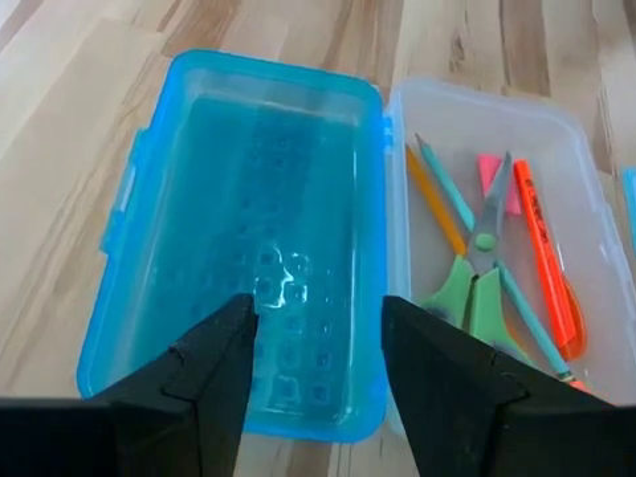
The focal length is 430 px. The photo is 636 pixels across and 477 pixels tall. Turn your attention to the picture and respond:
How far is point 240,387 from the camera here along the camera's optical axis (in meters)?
0.084

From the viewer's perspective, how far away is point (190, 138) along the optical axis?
0.894 ft

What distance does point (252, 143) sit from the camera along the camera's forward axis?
0.281 m

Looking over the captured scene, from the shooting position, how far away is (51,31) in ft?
0.964

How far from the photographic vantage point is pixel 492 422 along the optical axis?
6.3 cm

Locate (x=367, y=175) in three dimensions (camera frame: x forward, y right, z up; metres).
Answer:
(0.278, 0.031, 0.040)

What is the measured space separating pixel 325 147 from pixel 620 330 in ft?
0.683

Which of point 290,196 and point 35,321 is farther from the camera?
point 290,196

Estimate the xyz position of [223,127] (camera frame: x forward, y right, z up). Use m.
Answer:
(0.282, -0.063, 0.074)

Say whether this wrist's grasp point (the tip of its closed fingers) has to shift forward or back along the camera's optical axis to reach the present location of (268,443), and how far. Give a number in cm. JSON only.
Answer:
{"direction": "forward", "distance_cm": 9.6}

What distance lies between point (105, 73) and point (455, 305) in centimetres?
27.6

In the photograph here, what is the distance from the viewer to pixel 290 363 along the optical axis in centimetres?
22.6

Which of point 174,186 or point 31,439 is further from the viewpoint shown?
point 174,186

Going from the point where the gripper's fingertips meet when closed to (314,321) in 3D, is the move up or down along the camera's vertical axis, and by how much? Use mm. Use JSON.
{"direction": "down", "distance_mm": 26}

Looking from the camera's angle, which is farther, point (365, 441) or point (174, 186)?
point (174, 186)

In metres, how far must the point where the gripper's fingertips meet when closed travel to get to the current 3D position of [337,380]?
0.130

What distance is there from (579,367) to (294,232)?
184 mm

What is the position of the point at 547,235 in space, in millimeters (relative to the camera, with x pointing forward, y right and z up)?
(284, 146, 2)

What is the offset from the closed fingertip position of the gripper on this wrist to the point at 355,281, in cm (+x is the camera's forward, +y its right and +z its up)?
(14.3, 2.0, -0.5)

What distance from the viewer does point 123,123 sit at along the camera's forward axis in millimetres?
272

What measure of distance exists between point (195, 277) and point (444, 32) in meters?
0.304

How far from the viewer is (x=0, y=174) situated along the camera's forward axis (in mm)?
240

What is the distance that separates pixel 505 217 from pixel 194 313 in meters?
0.211

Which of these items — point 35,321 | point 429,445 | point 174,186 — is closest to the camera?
point 429,445

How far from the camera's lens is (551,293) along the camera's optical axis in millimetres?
269

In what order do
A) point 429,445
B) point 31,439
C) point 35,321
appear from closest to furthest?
point 31,439 < point 429,445 < point 35,321

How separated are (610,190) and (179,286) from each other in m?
0.314
